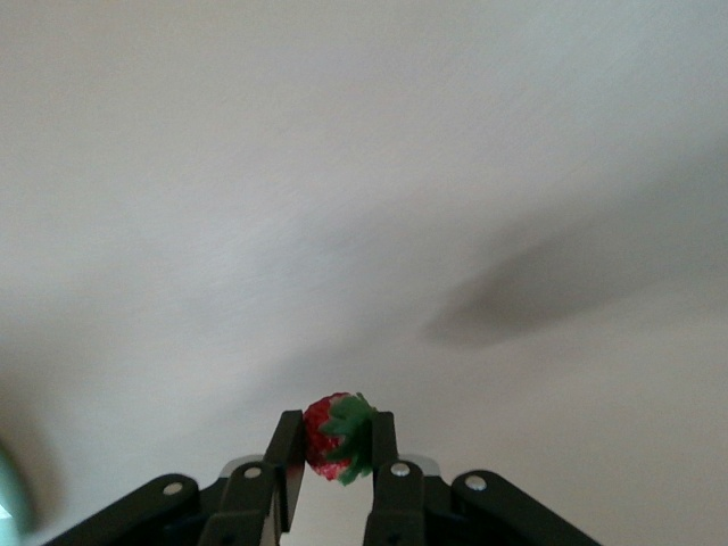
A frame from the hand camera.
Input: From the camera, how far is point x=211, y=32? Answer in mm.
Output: 214 millimetres from the camera.
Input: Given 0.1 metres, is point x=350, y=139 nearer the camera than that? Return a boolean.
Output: false
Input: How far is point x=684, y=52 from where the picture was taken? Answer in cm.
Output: It's about 16.5 centimetres away.
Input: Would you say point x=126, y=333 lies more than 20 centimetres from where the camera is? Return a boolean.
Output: true
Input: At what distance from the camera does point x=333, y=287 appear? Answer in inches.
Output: 9.4 inches or so.
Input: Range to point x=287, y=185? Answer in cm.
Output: The depth is 22.7 centimetres.
